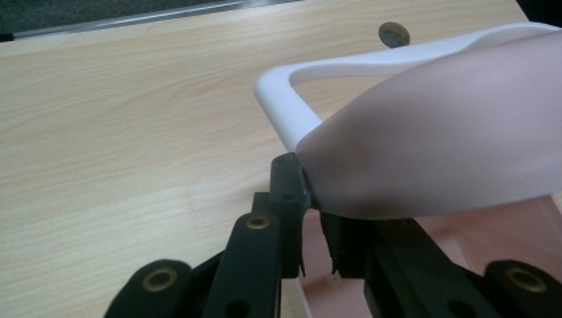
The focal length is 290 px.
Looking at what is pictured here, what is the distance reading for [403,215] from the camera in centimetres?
6.4

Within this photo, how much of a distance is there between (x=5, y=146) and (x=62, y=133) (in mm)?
54

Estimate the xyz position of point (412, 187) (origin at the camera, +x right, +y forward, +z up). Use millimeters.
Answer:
(28, 61, -6)

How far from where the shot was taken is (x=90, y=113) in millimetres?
322

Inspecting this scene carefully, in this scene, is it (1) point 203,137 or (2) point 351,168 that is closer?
(2) point 351,168

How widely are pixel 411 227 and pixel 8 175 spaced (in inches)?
15.02

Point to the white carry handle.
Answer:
(285, 100)

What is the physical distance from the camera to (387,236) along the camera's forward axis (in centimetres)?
6.7

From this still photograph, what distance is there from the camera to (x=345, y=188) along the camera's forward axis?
0.074m

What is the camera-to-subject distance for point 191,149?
1.073ft

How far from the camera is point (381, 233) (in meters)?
0.068

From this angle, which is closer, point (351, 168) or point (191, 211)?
point (351, 168)

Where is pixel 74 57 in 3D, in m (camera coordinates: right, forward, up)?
(-0.245, 0.338, 0.121)

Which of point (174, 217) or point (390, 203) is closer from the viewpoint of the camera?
point (390, 203)

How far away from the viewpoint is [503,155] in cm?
5.2

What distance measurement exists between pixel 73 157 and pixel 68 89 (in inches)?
3.26

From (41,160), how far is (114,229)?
4.28 inches

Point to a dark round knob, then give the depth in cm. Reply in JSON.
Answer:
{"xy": [394, 33], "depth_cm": 42.6}

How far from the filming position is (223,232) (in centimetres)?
30.6
